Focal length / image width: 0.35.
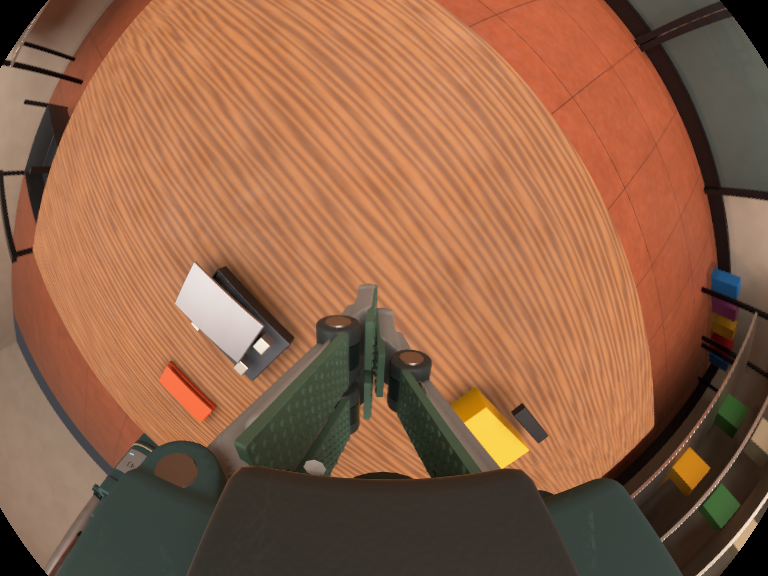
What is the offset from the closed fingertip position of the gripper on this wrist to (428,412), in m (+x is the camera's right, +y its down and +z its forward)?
(0.022, 0.012, -0.087)

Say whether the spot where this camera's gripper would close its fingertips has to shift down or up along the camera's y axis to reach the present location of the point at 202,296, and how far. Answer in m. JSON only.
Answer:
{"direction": "up", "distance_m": 0.022}

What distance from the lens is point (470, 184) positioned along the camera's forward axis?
28.1 centimetres

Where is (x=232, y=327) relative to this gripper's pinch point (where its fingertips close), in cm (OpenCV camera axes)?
(-16.9, 1.4, 9.9)

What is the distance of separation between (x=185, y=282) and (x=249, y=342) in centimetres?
10.9

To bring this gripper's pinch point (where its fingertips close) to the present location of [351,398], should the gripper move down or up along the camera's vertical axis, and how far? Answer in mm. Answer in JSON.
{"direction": "down", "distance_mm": 20}

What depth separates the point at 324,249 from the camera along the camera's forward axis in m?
0.297

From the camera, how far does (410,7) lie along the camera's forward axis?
212 mm

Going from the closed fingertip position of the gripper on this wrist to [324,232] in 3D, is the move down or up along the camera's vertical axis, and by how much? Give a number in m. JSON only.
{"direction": "up", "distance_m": 0.095}

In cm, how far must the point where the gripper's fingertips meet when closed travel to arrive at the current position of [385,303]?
14.3

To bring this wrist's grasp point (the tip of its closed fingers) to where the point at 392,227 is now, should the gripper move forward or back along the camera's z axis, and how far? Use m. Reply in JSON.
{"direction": "forward", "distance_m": 0.120}

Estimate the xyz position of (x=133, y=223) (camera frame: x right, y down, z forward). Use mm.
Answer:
(-387, -100, 274)

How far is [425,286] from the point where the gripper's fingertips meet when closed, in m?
0.152

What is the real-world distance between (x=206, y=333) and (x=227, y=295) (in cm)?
6.5

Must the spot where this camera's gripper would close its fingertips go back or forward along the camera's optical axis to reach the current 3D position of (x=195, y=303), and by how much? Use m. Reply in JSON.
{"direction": "forward", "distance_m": 0.090}

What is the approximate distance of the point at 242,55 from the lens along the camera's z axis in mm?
223

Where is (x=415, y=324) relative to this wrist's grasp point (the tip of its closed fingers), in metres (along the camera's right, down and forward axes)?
(0.045, 0.013, 0.150)

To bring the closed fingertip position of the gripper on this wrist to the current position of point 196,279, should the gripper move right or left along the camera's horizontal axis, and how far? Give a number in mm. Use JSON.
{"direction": "left", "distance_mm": 211}

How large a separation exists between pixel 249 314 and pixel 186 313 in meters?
0.095

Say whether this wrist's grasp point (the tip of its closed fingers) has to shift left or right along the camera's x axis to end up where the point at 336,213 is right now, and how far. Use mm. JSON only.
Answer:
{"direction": "left", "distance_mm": 47}
